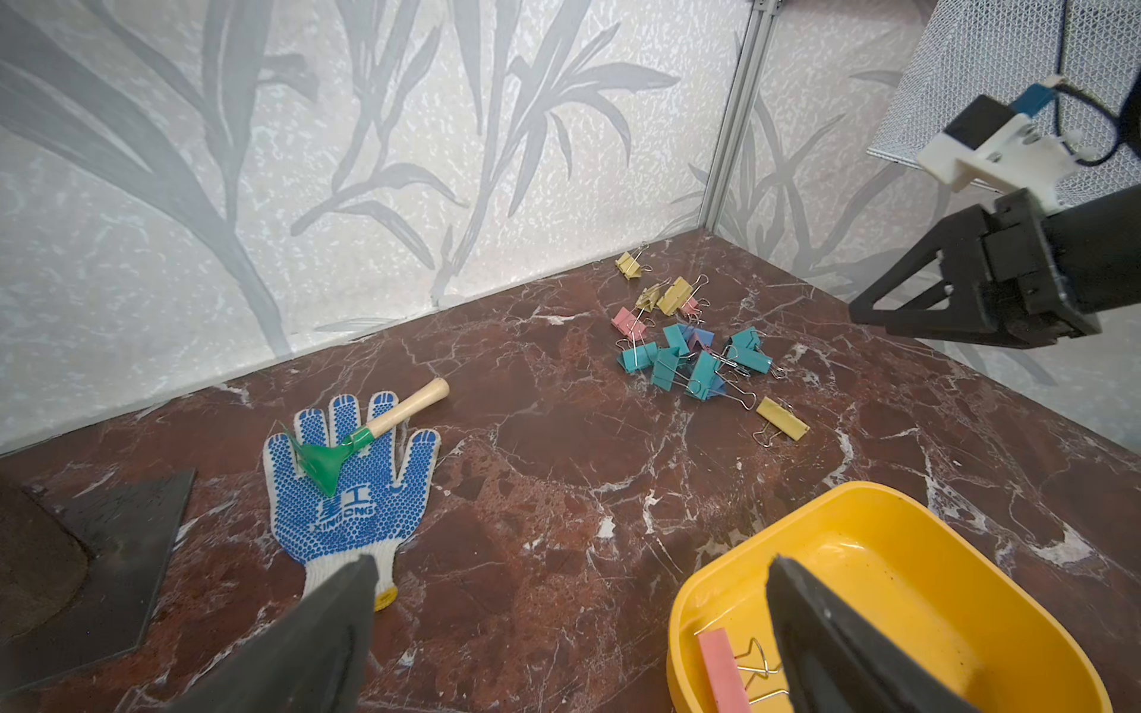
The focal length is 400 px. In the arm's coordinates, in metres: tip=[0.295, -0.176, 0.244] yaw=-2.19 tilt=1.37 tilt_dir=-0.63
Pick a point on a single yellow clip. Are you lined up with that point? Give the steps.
Single yellow clip: at (783, 419)
Going straight down, the gripper lands: below the image
Offset right in the image: about 0.256 m
Offset up in the image: about 0.267 m
Image right, in the arm's axes = (cos(yaw), sin(yaw)) = (cos(-2.19), sin(-2.19)) = (-0.580, -0.814)
Image up, in the arm's axes = (-sin(yaw), cos(yaw)) = (0.814, -0.580)
Move = offset right * image right + offset up * image up = 0.256 * (-0.580, -0.814) + 0.267 * (0.814, -0.580) = (0.069, -0.363) m
Target = tip + move = (0.295, -0.176) + (0.069, -0.363) = (0.364, -0.539) m
Length of the move = sqrt(0.069^2 + (-0.363)^2) = 0.369 m
Lined up (within 0.02 m)? 0.369 >= 0.02, so no
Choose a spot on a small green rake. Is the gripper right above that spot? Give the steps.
Small green rake: at (345, 444)
Going straight down, the gripper lands: below the image
Offset right in the image: about -0.205 m
Offset up in the image: about 0.210 m
Image right, in the arm's axes = (cos(yaw), sin(yaw)) = (cos(-2.19), sin(-2.19)) = (-0.580, -0.814)
Image up, in the arm's axes = (-sin(yaw), cos(yaw)) = (0.814, -0.580)
Move = offset right * image right + offset up * image up = -0.205 * (-0.580, -0.814) + 0.210 * (0.814, -0.580) = (0.290, 0.045) m
Target = tip + move = (0.295, -0.176) + (0.290, 0.045) = (0.585, -0.131) m
Length of the move = sqrt(0.290^2 + 0.045^2) = 0.293 m
Lined up (within 0.02 m)? 0.293 >= 0.02, so no
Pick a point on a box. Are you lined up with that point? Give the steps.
Box: at (895, 556)
Going straight down, the gripper lands: below the image
Offset right in the image: about 0.281 m
Offset up in the image: about 0.117 m
Image right, in the arm's axes = (cos(yaw), sin(yaw)) = (cos(-2.19), sin(-2.19)) = (-0.580, -0.814)
Image up, in the arm's axes = (-sin(yaw), cos(yaw)) = (0.814, -0.580)
Move = offset right * image right + offset up * image up = 0.281 * (-0.580, -0.814) + 0.117 * (0.814, -0.580) = (-0.068, -0.297) m
Target = tip + move = (0.295, -0.176) + (-0.068, -0.297) = (0.227, -0.473) m
Length of the move = sqrt((-0.068)^2 + (-0.297)^2) = 0.305 m
Lined up (within 0.02 m)? 0.305 >= 0.02, so no
